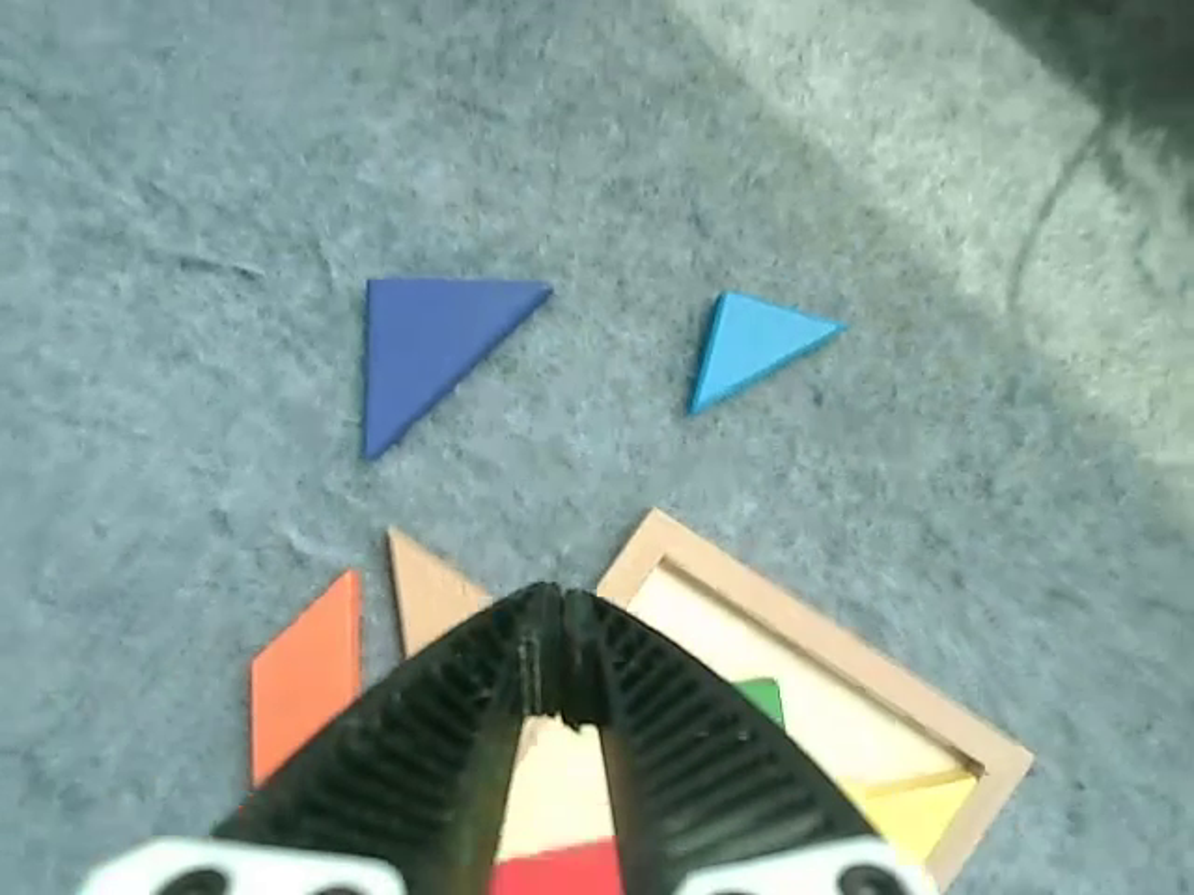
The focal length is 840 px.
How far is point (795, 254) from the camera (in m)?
0.229
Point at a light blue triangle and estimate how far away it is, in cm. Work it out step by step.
Location: (750, 345)
Edge pixels: (723, 293), (768, 374)
Size in the image = sqrt((768 - 723)^2 + (374 - 293)^2) = 93 px
Physical size: about 2.4 cm
Distance from the camera = focal length * physical size / size in the image = 840 * 2.4 / 93 = 21.7 cm
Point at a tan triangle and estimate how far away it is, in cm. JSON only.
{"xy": [431, 588], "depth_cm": 21.3}
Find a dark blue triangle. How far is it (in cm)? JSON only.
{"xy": [433, 345], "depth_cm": 21.4}
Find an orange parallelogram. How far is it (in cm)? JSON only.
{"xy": [303, 674], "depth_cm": 21.1}
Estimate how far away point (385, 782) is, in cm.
8.6
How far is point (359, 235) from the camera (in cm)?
22.2
